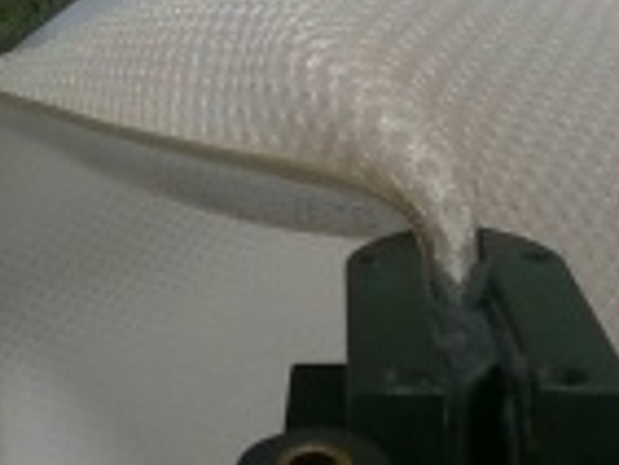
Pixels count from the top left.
Of the two, the surface at <590, 243> and the surface at <41, 436>, which is closest to the camera?
the surface at <590, 243>
Of the two, the surface at <458, 300> and the surface at <125, 427>, which is closest to the camera?
the surface at <458, 300>
Find the depth of the surface at <283, 98>. In centimetres, please. Spell it out.
fifteen centimetres
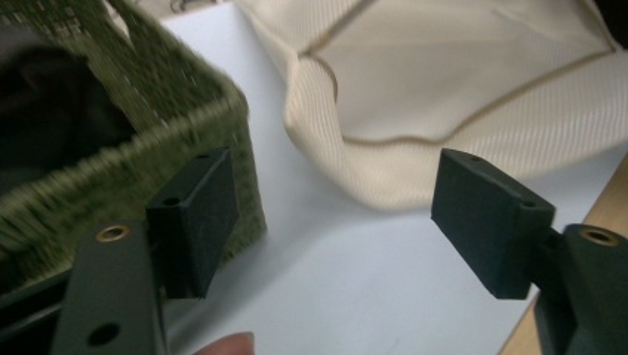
Of the two, the surface at <448, 30> and the surface at <446, 274>, which is closest to the camera?
the surface at <446, 274>
Of the two, the surface at <3, 132> and the surface at <502, 53>, which is closest to the camera?
the surface at <3, 132>
Find the depth of the surface at <422, 45>. In centimetres, please. Spell it out.
forty centimetres
